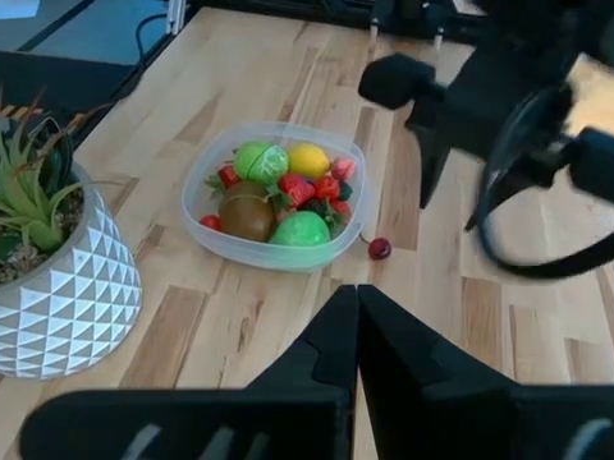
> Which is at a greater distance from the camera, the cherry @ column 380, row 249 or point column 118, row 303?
The cherry @ column 380, row 249.
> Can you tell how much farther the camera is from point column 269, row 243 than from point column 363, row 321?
Roughly 29.7 centimeters.
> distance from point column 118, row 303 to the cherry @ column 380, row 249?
Roughly 22.9 centimeters.
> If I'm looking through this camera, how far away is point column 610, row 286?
Roughly 38.4 centimeters.
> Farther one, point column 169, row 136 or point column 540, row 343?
Point column 169, row 136.
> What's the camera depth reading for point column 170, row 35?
Roughly 65.4 centimeters.
